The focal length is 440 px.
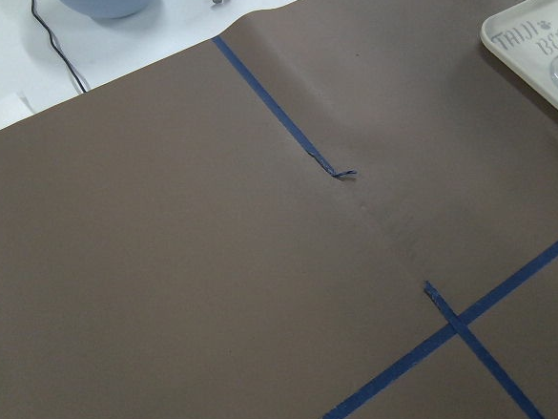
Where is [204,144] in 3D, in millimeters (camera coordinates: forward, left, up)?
(443, 74, 65)

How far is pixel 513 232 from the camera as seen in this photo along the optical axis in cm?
39.7

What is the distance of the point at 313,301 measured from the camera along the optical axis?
36.6 centimetres

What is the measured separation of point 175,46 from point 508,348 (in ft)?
1.87

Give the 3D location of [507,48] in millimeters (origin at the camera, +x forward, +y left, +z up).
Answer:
(507, -261, 184)

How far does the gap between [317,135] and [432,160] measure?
4.56 inches

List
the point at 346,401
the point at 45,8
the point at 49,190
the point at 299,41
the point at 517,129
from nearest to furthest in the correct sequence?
the point at 346,401 < the point at 49,190 < the point at 517,129 < the point at 299,41 < the point at 45,8

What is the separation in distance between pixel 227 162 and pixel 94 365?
0.690 feet

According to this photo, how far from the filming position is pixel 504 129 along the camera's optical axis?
45.3cm

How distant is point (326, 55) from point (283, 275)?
26.7 centimetres

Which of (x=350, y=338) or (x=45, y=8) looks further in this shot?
(x=45, y=8)

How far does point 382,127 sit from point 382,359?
230mm

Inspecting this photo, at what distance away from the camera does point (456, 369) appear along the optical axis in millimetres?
340

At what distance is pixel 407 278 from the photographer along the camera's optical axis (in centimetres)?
37.6

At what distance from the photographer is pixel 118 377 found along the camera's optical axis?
0.34m

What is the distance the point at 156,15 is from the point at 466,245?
1.844 ft

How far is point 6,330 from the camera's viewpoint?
354mm

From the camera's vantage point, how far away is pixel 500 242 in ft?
1.29

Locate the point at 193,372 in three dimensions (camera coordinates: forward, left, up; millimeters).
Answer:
(339, 66, -125)

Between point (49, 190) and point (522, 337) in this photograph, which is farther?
point (49, 190)

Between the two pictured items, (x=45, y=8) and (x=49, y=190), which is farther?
(x=45, y=8)

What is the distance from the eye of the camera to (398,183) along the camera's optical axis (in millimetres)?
421

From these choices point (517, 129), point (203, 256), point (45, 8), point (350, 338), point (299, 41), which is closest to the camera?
point (350, 338)
